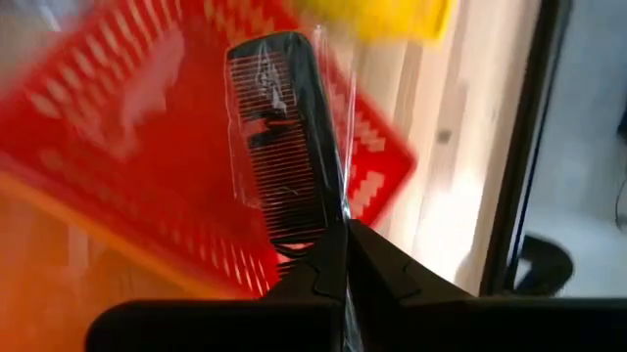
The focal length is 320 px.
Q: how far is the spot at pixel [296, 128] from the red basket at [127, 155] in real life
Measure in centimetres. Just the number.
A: 10.5
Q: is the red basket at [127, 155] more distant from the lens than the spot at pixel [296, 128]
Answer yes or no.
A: Yes.
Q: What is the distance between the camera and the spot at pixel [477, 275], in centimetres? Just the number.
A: 30.3
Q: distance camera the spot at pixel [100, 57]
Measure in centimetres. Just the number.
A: 14.8
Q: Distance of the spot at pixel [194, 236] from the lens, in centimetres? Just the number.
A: 16.1
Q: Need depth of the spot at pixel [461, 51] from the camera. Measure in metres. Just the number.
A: 0.254
